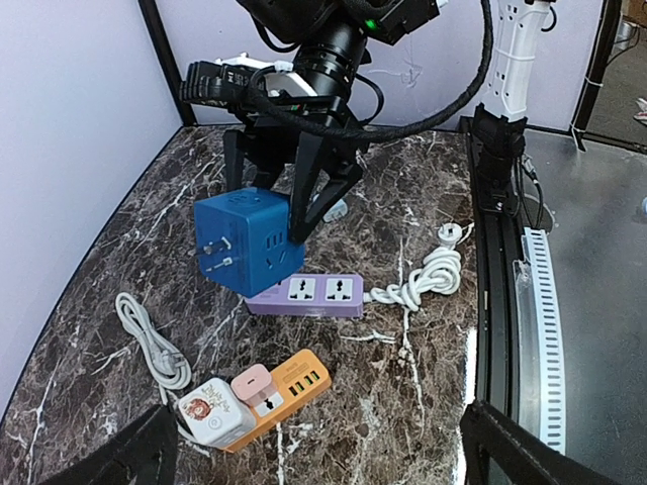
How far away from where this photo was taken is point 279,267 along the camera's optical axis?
9.59 inches

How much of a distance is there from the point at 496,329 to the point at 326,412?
24.4 centimetres

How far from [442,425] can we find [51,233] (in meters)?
0.72

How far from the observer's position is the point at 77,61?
1.692ft

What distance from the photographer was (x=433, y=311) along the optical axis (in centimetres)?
44.0

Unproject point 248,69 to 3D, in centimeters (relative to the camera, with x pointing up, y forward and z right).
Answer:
(10.8, 19.3, -4.1)

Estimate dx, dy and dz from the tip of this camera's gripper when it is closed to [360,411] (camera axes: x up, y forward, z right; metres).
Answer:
(-0.142, 0.280, 0.051)

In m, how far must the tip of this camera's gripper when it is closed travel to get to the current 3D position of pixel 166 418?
0.05

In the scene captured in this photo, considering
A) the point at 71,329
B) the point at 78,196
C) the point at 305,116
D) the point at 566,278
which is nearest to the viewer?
the point at 305,116

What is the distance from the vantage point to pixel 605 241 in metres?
0.46

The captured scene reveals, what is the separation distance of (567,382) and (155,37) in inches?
42.04

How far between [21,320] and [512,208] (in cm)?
89.4

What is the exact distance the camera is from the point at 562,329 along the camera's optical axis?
38.4cm

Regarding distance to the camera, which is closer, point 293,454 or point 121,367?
point 293,454

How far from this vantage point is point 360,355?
1.372 ft

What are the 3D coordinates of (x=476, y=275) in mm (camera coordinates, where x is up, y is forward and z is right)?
(-46, 466, 235)

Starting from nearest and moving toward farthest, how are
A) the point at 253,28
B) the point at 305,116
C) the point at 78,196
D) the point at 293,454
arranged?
the point at 305,116
the point at 293,454
the point at 78,196
the point at 253,28

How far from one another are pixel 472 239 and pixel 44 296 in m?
0.77

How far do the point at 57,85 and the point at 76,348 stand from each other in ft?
1.59

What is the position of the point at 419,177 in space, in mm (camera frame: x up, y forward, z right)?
(122, 609, 190)

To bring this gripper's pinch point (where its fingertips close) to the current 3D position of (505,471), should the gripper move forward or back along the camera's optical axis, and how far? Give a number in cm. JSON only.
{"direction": "back", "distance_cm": 2.9}

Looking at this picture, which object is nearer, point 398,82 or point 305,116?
point 305,116

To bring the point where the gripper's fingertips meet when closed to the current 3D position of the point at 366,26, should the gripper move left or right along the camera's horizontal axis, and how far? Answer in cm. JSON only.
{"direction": "right", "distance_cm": 4.2}

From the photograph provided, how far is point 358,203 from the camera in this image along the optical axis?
1.915 ft

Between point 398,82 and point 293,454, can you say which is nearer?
point 293,454

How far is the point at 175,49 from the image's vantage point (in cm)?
75.1

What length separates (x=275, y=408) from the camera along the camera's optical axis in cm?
35.8
